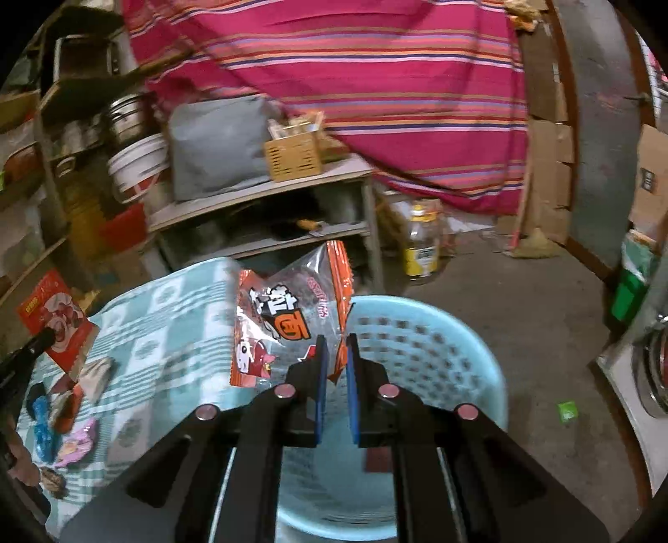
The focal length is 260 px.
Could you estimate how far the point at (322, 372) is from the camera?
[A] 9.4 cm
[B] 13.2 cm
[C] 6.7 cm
[A]

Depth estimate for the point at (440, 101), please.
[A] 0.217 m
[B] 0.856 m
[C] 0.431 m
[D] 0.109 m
[B]

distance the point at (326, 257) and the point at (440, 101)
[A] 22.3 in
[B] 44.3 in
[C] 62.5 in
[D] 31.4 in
[B]

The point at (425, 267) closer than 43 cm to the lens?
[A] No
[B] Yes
[A]

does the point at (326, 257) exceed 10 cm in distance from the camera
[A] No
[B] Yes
[B]

